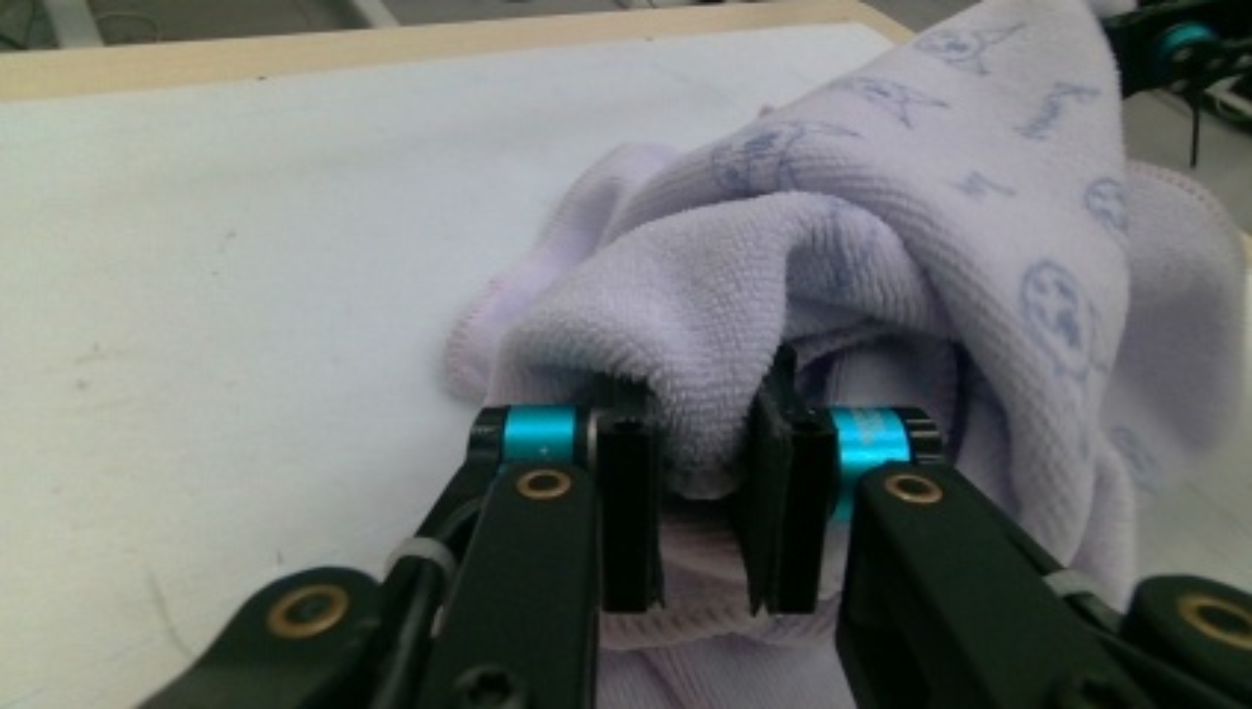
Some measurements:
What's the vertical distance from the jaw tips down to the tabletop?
6.4cm
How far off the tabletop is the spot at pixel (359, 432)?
0.0cm
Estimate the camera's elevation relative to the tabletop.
15.0cm
